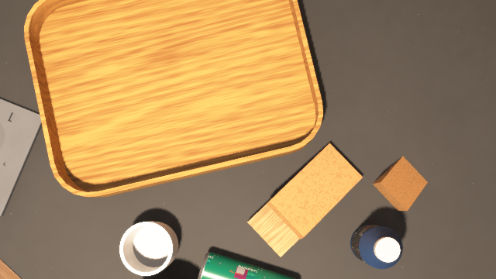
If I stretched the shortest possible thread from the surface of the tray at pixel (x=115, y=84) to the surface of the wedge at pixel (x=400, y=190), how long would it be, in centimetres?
10.8 centimetres

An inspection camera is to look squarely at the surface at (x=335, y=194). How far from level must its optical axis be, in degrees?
71°

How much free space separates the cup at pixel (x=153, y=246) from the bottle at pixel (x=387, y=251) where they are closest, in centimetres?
24.4 centimetres

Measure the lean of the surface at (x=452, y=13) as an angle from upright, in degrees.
90°

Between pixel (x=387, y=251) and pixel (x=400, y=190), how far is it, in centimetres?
12.5 centimetres

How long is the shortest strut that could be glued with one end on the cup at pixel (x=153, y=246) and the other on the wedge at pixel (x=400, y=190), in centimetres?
29.0 centimetres

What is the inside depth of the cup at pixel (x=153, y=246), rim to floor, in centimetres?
6.6 centimetres

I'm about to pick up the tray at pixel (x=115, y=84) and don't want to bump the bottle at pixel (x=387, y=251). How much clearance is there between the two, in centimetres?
13.8 centimetres

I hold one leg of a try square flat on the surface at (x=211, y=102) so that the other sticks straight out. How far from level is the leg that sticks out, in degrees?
90°

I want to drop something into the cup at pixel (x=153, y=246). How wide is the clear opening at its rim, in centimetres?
6.2 centimetres

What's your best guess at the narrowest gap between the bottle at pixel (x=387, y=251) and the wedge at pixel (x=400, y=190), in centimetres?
3.5 centimetres

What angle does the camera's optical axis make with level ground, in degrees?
84°

